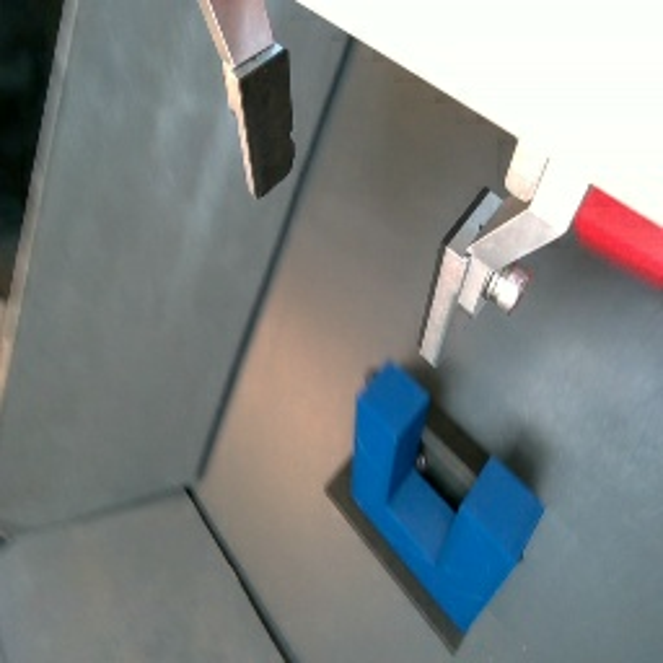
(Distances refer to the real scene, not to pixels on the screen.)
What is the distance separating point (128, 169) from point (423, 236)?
0.260 meters

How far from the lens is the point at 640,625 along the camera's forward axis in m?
0.231

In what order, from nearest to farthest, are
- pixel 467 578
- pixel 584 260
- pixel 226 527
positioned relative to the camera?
pixel 467 578
pixel 584 260
pixel 226 527

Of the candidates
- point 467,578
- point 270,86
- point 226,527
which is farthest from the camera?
point 226,527

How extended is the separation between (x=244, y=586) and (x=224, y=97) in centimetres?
35.3

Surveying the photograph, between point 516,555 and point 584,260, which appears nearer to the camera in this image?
point 516,555

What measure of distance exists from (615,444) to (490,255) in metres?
0.200

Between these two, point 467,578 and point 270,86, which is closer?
point 270,86

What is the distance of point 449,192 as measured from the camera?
0.973ft

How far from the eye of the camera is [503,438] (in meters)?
0.274

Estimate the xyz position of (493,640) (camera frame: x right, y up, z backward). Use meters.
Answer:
(0.116, -0.160, -0.275)

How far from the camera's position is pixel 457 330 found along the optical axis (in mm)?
292

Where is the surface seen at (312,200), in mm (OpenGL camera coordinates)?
(-11, 89, -367)

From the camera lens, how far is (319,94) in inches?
13.79

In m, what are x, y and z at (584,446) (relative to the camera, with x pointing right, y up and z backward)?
(0.160, -0.054, -0.247)

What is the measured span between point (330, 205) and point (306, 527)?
218mm

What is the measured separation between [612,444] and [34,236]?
0.468 meters

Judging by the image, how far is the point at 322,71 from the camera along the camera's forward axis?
34.6 centimetres

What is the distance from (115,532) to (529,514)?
42.1 centimetres

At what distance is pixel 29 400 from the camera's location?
15.95 inches

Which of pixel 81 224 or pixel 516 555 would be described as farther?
pixel 81 224

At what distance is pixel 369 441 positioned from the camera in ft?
0.799

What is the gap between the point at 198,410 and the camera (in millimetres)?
422
